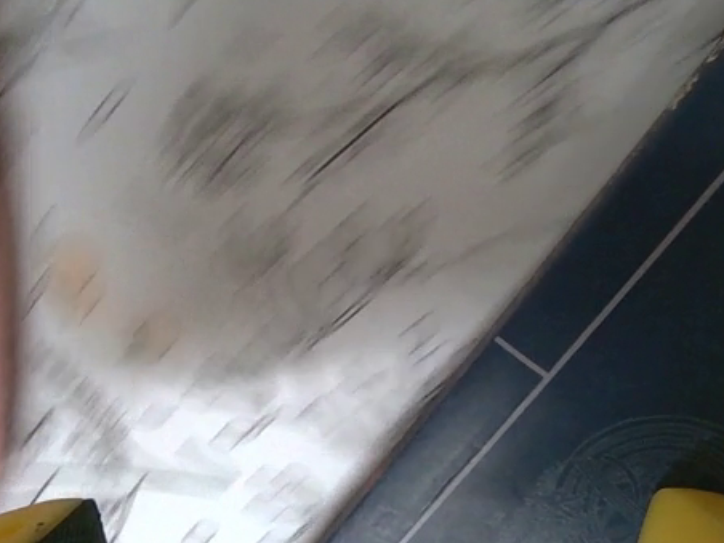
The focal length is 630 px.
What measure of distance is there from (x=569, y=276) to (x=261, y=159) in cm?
5.1

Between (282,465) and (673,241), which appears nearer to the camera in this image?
(673,241)

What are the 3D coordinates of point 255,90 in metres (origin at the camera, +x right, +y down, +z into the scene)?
(-0.016, -0.028, 0.098)

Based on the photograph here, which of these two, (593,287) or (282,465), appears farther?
(282,465)

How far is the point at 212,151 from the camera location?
0.102 metres

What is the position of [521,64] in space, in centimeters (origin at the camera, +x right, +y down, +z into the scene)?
(2.2, -2.9, 8.7)

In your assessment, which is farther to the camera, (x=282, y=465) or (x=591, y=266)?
(x=282, y=465)

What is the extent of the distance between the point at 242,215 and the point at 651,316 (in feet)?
0.213

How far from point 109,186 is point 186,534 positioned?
69mm

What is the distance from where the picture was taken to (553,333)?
9.4cm

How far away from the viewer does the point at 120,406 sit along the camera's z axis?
11.9cm

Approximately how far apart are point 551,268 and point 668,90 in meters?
0.028

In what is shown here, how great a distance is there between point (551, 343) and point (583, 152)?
0.029 metres

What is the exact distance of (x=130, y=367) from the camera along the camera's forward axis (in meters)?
0.116

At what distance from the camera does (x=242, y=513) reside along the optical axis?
4.64 inches

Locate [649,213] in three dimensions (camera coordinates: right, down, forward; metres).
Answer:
(0.040, -0.008, 0.087)

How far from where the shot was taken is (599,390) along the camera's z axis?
0.094m

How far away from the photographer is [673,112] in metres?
0.083

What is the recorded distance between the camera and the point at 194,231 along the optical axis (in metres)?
0.106

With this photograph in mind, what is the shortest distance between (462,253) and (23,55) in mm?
81

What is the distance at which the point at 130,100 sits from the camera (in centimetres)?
10.3
